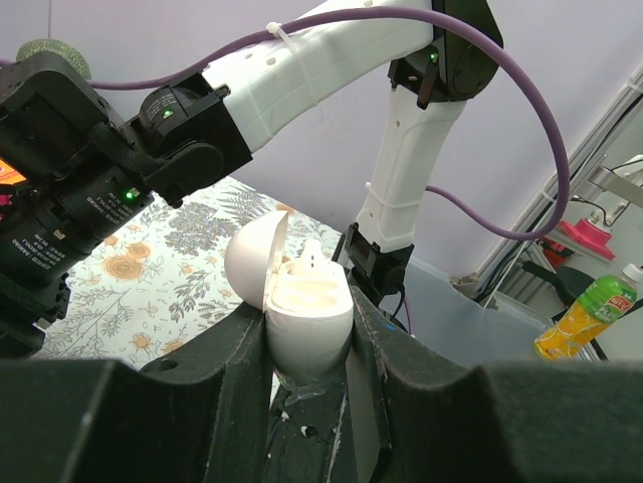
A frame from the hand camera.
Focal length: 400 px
> Okay, point (48,165) versus point (418,296): which one's closer to the camera?
point (48,165)
> What's the camera depth reading for point (531,117), in mm? A rough figure will do. Leave out the unit.
686
> Using depth, how far is point (268,238) from point (48,165), in mm? A rough figure will do. Leave out the unit.
208
